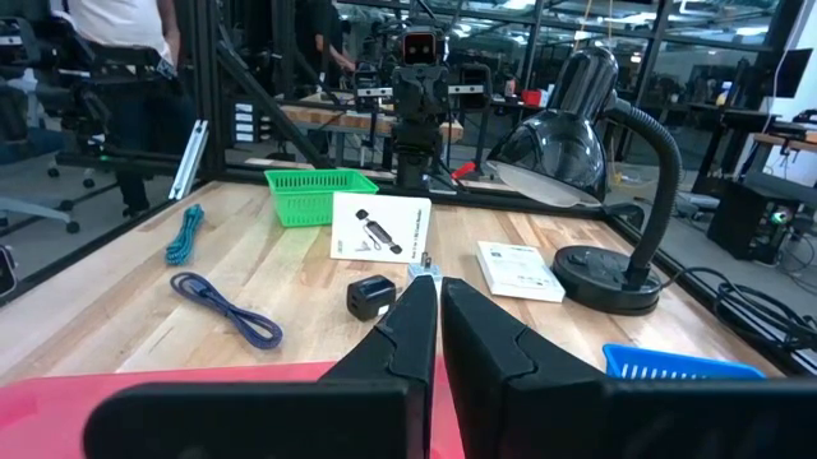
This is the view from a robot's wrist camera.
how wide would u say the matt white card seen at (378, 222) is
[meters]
0.116 m
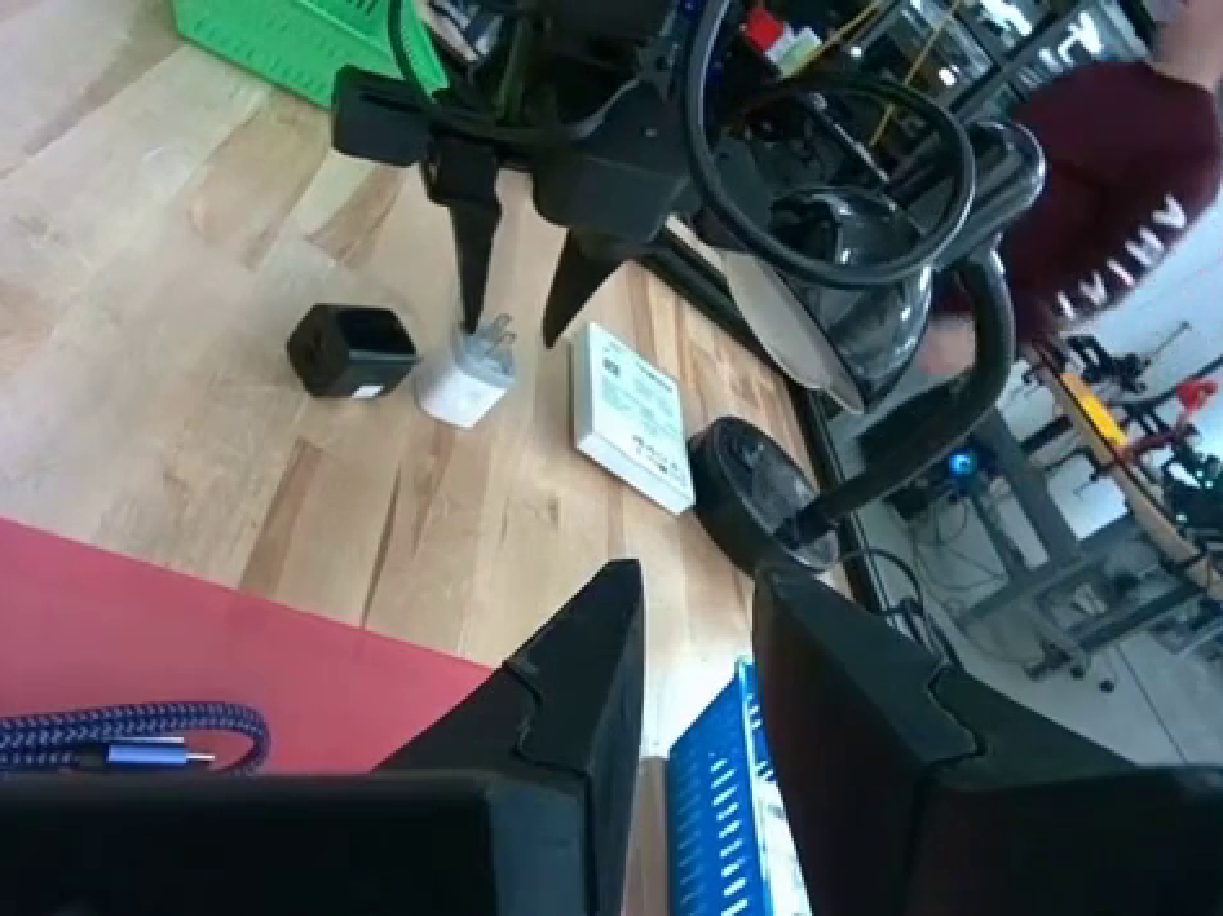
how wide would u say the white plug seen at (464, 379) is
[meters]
0.033 m
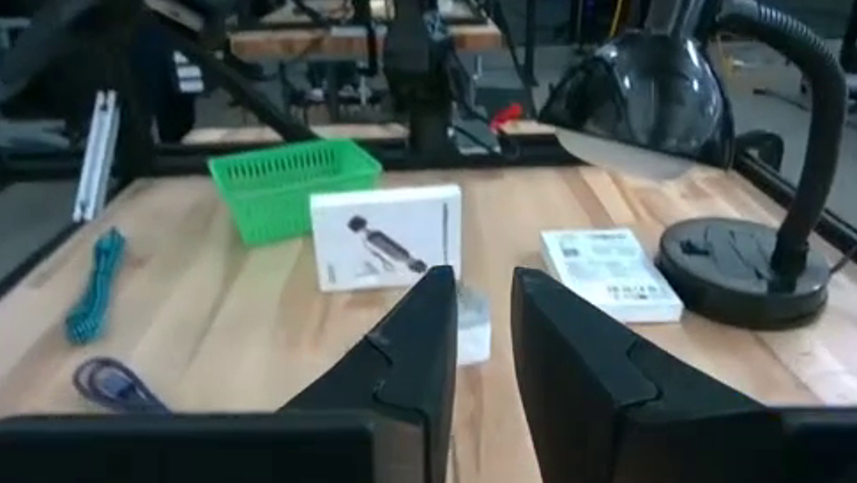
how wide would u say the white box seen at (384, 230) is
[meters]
0.115 m
